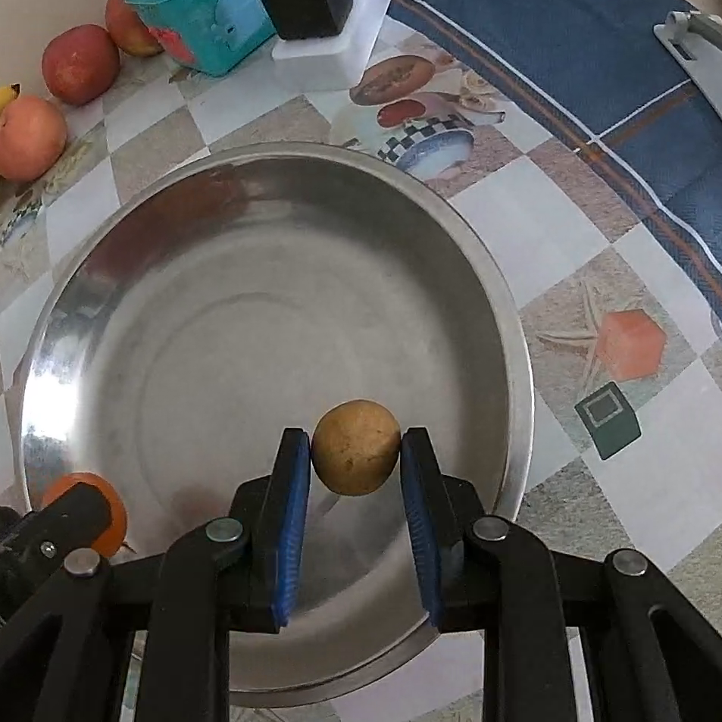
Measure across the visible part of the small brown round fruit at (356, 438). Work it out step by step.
Physical size ≈ 2.7 cm
Edge pixels: (356, 399), (356, 496)
Size in the image = 496 − 399 = 97 px
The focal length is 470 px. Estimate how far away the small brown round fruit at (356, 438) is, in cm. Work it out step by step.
Depth = focal length × physical size ÷ size in the image = 470 × 2.7 ÷ 97 = 13.1 cm
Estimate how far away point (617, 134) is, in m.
0.197
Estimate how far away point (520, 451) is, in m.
0.132
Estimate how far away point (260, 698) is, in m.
0.121
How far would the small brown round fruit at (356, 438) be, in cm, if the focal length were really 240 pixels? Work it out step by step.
Depth = focal length × physical size ÷ size in the image = 240 × 2.7 ÷ 97 = 6.7 cm
